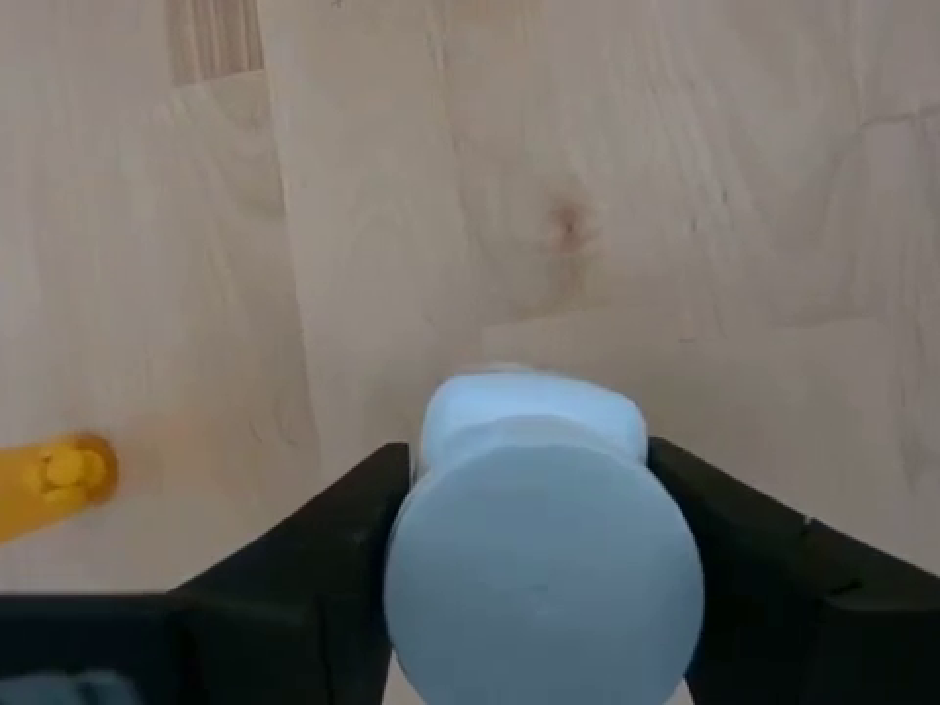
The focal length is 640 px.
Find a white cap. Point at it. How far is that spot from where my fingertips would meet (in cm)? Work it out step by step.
Where the fingertips would meet: pixel (518, 464), depth ≈ 10.9 cm
White cap: pixel (543, 576), depth ≈ 7.4 cm
Ahead = object depth - fingertip depth = 7.4 - 10.9 = -3.5 cm
Right of the fingertips ≈ -0.1 cm
Down from the fingertips ≈ 0.7 cm
Distance = sqrt(ahead^2 + right^2 + down^2) = sqrt((-3.5)^2 + (-0.1)^2 + 0.7^2) = 3.6 cm
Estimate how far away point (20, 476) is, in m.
0.150
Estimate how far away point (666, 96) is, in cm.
14.9
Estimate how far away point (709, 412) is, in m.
0.150
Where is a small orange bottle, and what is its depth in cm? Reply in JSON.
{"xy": [4, 488], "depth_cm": 14.4}
